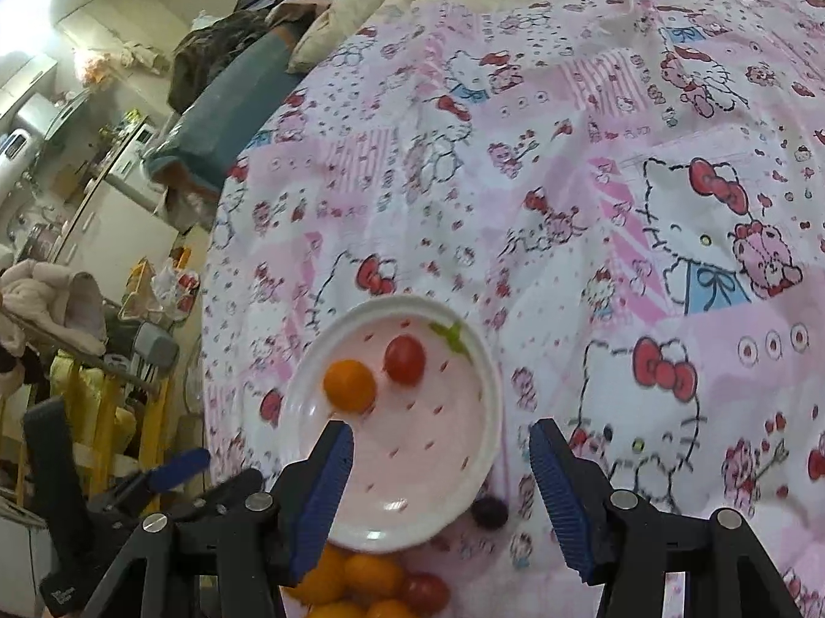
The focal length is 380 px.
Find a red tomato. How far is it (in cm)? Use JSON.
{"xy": [404, 358], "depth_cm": 28.2}
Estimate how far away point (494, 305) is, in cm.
27.9
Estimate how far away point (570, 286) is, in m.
0.255
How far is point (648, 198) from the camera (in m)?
0.244
